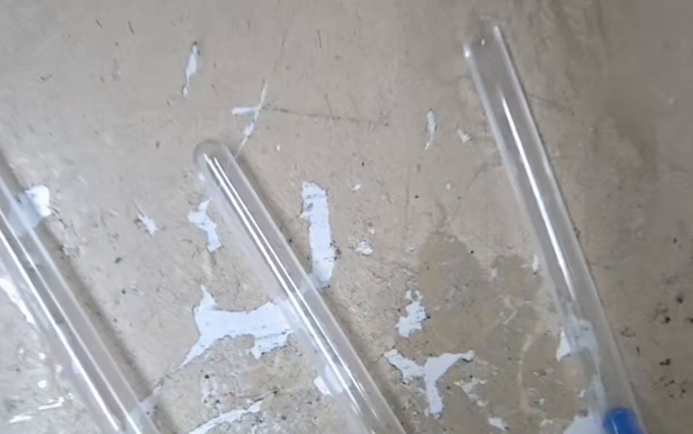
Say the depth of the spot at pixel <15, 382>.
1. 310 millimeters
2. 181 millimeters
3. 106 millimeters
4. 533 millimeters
2
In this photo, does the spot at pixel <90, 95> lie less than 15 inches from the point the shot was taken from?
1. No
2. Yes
2
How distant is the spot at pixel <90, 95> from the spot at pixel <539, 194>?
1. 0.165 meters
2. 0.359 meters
1
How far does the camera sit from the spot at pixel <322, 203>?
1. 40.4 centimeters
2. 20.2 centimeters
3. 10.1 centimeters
2
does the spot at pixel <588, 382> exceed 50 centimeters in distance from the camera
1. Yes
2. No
2
